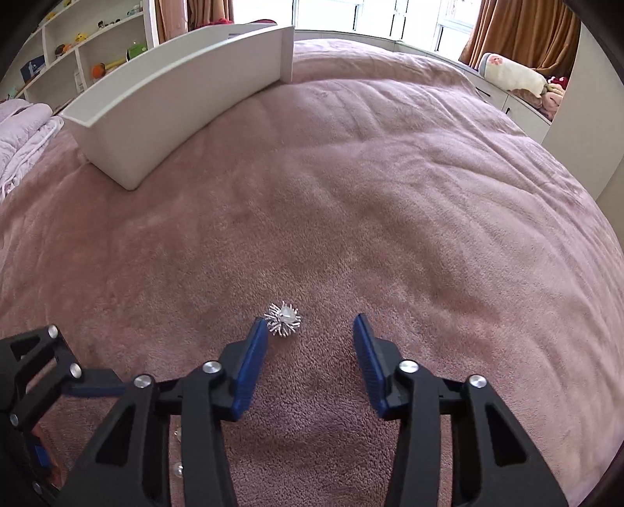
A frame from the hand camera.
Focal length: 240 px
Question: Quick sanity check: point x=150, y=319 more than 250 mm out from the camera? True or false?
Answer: False.

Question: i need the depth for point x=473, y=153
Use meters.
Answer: 0.241 m.

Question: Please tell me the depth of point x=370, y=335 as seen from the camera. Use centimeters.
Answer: 9.8 cm.

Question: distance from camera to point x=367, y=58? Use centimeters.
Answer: 34.9 cm.

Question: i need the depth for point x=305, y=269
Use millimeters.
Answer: 150 mm.

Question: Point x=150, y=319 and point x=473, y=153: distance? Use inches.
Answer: 15.1 in.

